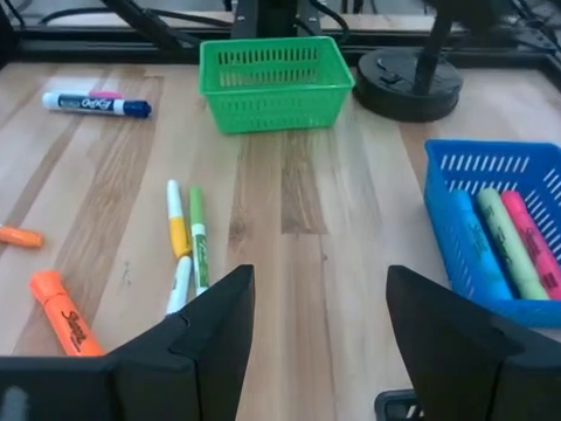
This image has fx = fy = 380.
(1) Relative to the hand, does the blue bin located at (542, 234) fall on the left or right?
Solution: Right
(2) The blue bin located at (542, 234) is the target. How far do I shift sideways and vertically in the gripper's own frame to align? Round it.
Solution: 0.20 m to the right, 0.07 m down
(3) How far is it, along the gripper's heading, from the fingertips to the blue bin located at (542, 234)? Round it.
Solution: 0.19 m
